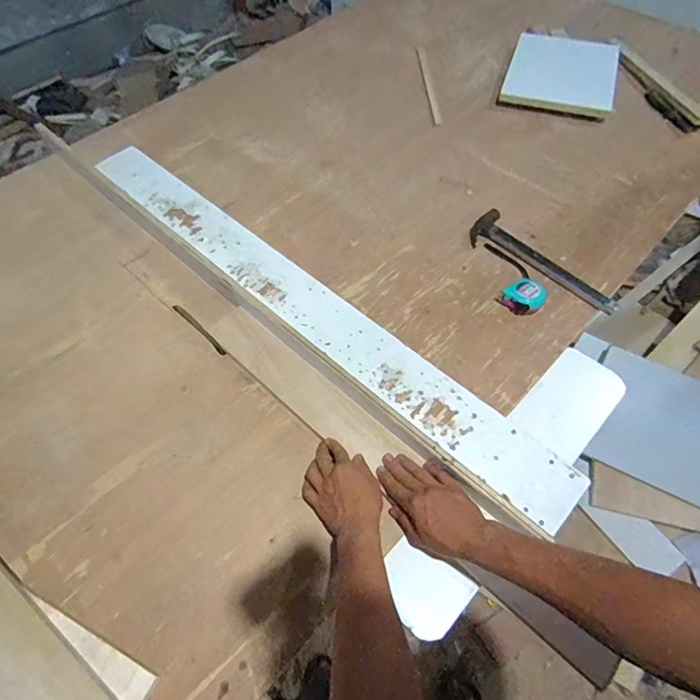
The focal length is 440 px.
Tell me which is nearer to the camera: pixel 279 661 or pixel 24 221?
pixel 279 661

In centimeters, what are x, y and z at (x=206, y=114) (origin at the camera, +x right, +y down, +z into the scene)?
(-36.5, -59.3, 114.8)

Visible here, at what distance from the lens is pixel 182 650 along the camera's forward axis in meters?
0.536

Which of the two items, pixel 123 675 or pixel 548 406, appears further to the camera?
pixel 548 406

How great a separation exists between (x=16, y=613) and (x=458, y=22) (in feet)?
5.886

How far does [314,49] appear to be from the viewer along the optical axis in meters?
1.306

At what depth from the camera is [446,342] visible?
2.626ft

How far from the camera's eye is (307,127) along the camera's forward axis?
3.773 ft

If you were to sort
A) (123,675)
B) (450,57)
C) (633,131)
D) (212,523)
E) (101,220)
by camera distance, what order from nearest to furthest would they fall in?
(123,675), (212,523), (101,220), (633,131), (450,57)

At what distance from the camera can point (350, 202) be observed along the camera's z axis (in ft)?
3.350

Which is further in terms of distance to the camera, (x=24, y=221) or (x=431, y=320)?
(x=24, y=221)

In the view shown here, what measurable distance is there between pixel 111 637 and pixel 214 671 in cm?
14.0

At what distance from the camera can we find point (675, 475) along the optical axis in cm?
138.8

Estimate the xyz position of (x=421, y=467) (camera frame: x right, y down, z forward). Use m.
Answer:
(0.104, 0.171, 0.640)

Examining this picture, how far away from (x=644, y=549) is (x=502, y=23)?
1.645 m

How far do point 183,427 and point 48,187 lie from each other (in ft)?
2.354

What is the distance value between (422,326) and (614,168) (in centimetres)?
65.9

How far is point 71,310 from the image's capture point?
83.8 cm

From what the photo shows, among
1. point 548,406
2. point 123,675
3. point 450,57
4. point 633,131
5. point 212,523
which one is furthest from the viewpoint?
point 450,57

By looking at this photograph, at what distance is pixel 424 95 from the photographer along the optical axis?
124.1 cm

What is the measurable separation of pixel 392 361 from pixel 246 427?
26.6 cm

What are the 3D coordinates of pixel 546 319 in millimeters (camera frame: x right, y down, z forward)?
(360, -53, 832)

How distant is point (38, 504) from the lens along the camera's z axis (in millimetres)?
632
